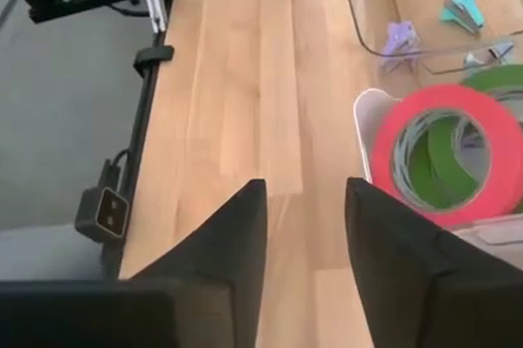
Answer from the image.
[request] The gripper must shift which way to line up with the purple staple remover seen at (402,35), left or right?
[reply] Right.
